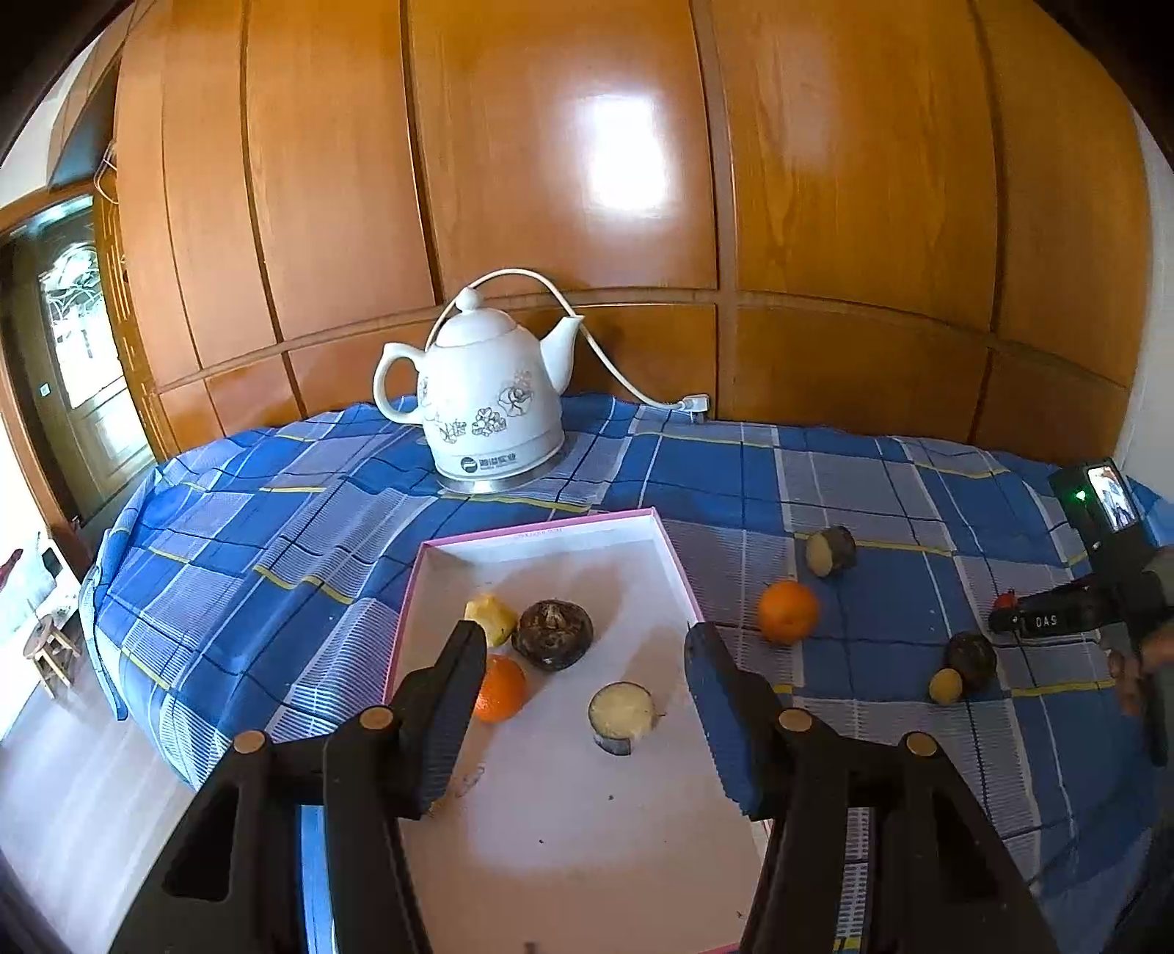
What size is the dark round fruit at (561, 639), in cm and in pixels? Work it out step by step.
Real size: about 4.6 cm
Edge pixels: (524, 612), (583, 655)
Size in pixels = sqrt((583 - 524)^2 + (655 - 612)^2) = 73 px
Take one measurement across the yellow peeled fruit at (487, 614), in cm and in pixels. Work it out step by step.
Real size: about 3.3 cm
Edge pixels: (472, 599), (509, 637)
Size in pixels = sqrt((509 - 472)^2 + (637 - 599)^2) = 53 px
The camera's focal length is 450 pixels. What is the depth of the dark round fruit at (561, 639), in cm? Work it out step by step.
Depth = focal length * real size / size in pixels = 450 * 4.6 / 73 = 28.4 cm
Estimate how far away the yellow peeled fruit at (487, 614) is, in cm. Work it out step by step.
Depth = focal length * real size / size in pixels = 450 * 3.3 / 53 = 28.0 cm
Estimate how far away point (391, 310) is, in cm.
59.7
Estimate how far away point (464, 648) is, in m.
0.102
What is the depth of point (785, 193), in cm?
37.8
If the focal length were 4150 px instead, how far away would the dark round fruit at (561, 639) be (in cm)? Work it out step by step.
Depth = focal length * real size / size in pixels = 4150 * 4.6 / 73 = 261.5 cm
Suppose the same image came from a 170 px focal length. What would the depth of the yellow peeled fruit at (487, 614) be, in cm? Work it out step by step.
Depth = focal length * real size / size in pixels = 170 * 3.3 / 53 = 10.6 cm
